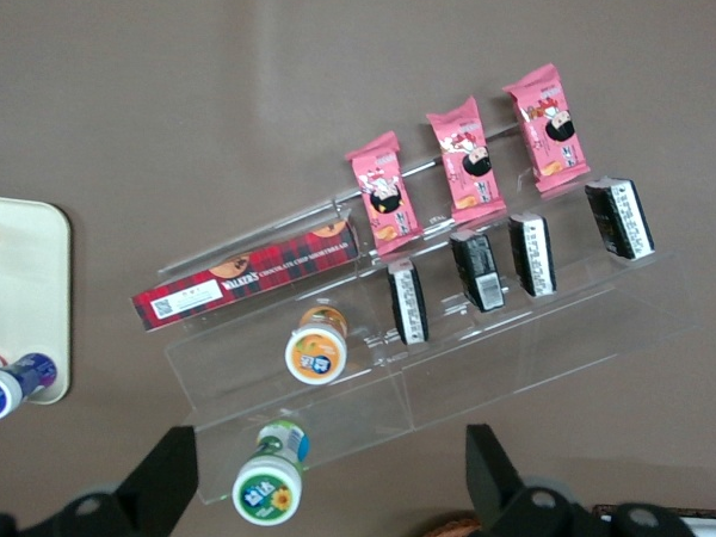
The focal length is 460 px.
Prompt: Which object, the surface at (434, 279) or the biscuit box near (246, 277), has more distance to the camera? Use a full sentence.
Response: Ranking the surface at (434, 279) and the biscuit box near (246, 277) by depth, the farther comes out as the surface at (434, 279).

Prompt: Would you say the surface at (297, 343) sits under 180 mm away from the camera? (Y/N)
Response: N

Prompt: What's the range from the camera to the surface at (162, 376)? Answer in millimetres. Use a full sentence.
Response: From the viewpoint of this photo, the surface at (162, 376) is 608 mm away.

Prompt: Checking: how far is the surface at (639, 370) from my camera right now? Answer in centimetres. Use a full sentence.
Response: From where the picture was taken, the surface at (639, 370) is about 58.7 cm away.

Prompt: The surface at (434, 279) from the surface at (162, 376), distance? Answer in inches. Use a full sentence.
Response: Measured in 3D, the distance from the surface at (434, 279) to the surface at (162, 376) is 14.9 in.

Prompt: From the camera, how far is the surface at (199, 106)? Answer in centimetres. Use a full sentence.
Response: The estimated depth of the surface at (199, 106) from the camera is 54.8 cm.

